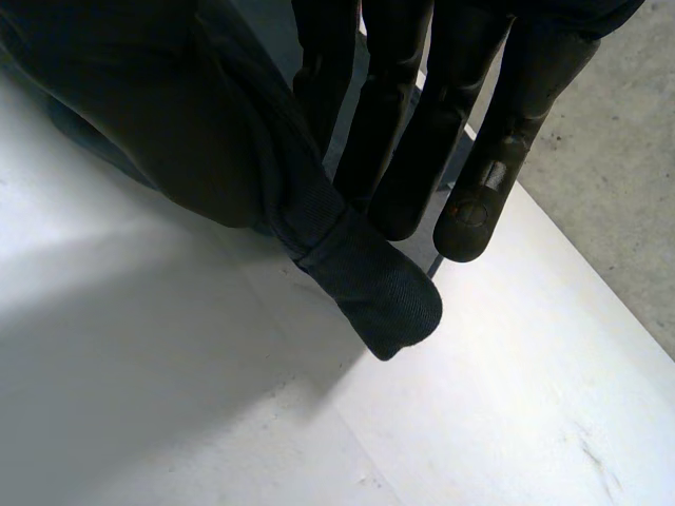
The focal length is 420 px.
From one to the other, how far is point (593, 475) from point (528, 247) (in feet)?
0.801

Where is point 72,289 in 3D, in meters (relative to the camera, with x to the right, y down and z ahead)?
(-0.085, 0.013, 0.134)

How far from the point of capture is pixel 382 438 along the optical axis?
176 millimetres

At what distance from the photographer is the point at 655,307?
1.829ft

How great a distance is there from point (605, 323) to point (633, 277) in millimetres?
152

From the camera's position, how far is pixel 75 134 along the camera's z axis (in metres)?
0.166

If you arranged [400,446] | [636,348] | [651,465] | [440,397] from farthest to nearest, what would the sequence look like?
[636,348] → [651,465] → [440,397] → [400,446]

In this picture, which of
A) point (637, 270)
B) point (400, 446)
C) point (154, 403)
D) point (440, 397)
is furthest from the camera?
point (637, 270)

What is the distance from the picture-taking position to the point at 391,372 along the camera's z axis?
203 millimetres

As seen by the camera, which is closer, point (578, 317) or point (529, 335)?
point (529, 335)

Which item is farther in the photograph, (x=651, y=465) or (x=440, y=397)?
(x=651, y=465)

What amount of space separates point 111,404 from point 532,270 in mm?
389

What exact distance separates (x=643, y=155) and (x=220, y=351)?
0.595 metres

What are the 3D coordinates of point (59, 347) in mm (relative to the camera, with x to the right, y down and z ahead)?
(-81, 29, 122)

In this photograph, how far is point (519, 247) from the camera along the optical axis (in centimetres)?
42.8

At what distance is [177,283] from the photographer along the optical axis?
160mm

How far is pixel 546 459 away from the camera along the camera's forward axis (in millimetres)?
239

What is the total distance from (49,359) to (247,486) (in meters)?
0.071

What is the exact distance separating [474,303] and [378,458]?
0.158 metres

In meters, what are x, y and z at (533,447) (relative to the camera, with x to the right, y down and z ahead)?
(0.115, 0.114, 0.237)

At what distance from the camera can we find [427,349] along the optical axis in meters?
0.231

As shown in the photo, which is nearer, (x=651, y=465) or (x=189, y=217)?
(x=189, y=217)

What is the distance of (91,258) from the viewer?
14.4 centimetres
